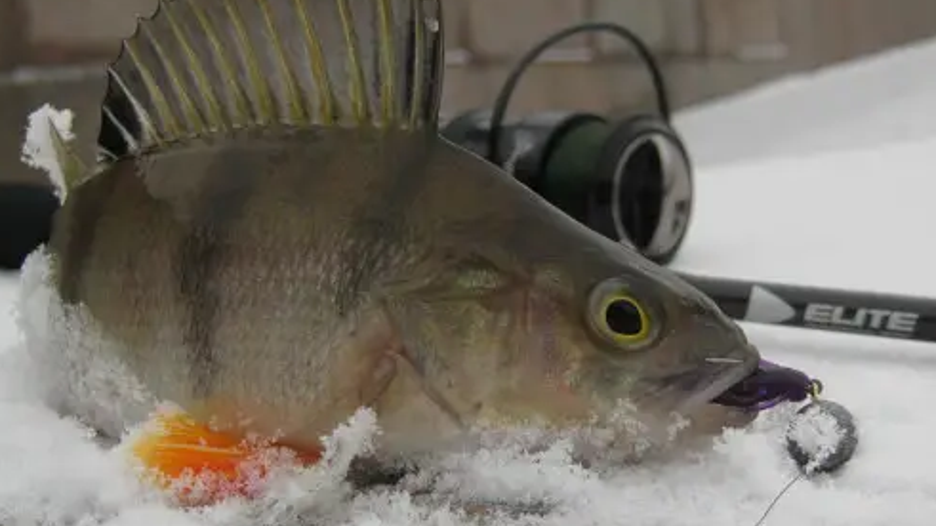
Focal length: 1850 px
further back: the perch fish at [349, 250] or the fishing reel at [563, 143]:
the fishing reel
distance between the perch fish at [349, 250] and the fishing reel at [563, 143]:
233 millimeters
